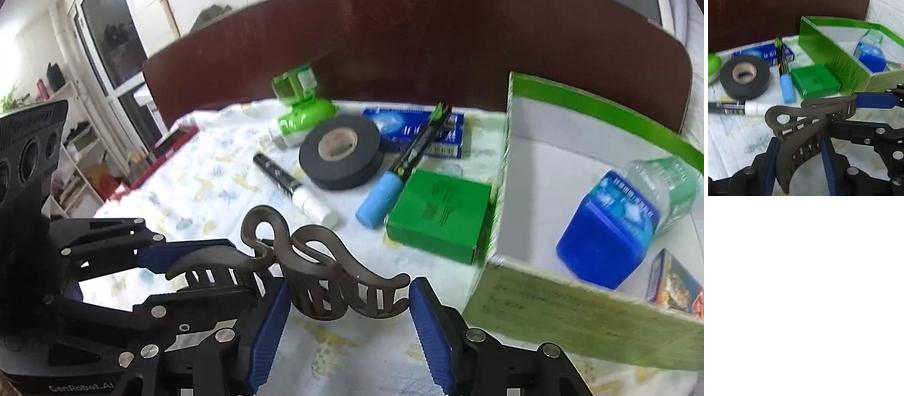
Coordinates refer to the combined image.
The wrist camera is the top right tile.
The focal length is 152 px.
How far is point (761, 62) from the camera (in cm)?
21.9
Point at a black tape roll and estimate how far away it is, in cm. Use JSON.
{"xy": [745, 77], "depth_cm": 21.7}
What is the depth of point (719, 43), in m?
0.232
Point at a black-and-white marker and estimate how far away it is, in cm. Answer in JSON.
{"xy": [725, 106], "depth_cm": 17.6}
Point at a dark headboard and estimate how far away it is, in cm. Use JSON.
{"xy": [728, 11], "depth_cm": 20.0}
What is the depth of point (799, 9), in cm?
27.5
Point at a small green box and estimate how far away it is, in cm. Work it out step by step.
Location: (815, 83)
Endpoints: (794, 85), (835, 77)
Size in the image = sqrt((835 - 794)^2 + (85 - 77)^2) = 42 px
Actual size ≈ 6.4 cm
Distance = focal length * actual size / size in the image = 152 * 6.4 / 42 = 23.2 cm
